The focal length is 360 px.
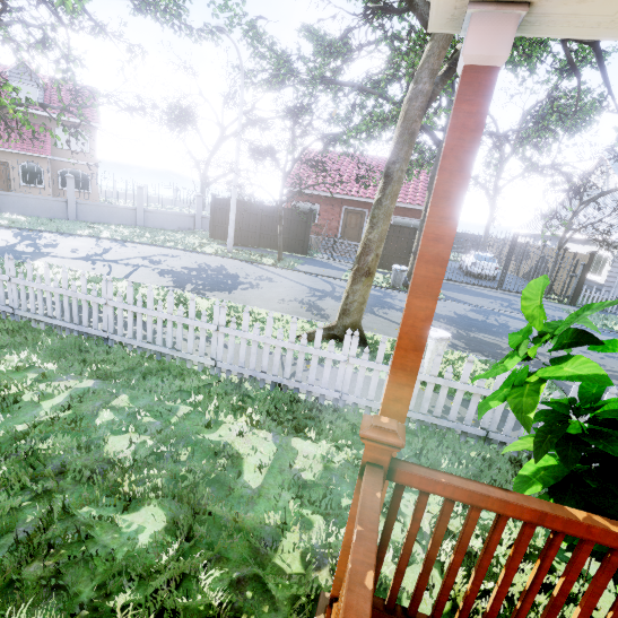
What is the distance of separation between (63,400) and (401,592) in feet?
13.6

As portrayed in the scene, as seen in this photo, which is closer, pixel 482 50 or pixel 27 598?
pixel 482 50

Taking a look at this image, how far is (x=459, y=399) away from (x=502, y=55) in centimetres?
403

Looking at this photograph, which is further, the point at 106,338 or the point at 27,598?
the point at 106,338

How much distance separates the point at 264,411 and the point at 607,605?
12.0 ft

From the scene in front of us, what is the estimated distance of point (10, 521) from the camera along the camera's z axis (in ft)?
8.58

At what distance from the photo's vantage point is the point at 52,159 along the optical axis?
28.3 metres

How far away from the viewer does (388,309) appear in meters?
12.2

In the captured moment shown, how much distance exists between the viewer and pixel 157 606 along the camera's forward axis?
2.24 m

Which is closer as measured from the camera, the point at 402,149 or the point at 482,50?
the point at 482,50

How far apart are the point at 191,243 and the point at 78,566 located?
18025 mm

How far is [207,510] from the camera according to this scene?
3065 mm

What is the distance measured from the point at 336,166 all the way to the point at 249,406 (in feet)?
82.4

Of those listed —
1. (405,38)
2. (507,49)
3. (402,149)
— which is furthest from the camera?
(405,38)

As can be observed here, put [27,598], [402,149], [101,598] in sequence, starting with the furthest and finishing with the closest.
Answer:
[402,149]
[101,598]
[27,598]

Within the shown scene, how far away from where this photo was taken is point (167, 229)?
23.8 metres

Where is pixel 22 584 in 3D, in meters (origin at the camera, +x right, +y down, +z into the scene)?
(-1.89, 1.82, 2.27)

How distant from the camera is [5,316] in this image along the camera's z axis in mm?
6516

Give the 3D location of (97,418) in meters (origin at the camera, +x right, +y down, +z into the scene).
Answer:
(-2.35, 1.22, 3.93)

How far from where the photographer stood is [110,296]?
19.1ft

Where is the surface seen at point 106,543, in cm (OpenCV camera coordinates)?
(-153, 178, 263)

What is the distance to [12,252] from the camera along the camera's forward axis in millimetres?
12063

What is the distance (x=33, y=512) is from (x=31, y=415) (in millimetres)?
1706
